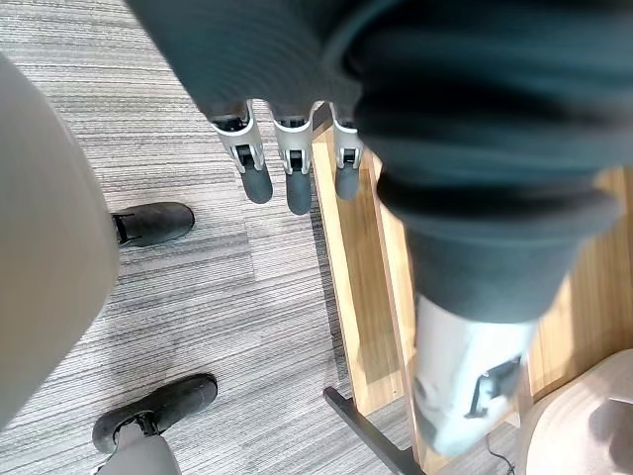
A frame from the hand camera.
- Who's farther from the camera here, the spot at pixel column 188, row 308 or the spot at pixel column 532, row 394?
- The spot at pixel column 188, row 308 is more distant.
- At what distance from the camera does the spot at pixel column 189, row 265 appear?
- Somewhere near 51.3 cm.
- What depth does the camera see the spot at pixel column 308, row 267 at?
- The camera is 61.0 cm from the spot at pixel column 308, row 267.
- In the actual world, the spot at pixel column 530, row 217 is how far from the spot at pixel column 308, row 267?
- Around 56.5 cm, point to point.
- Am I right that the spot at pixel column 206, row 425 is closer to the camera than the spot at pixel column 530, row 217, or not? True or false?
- false
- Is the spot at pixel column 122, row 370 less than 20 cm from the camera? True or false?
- false
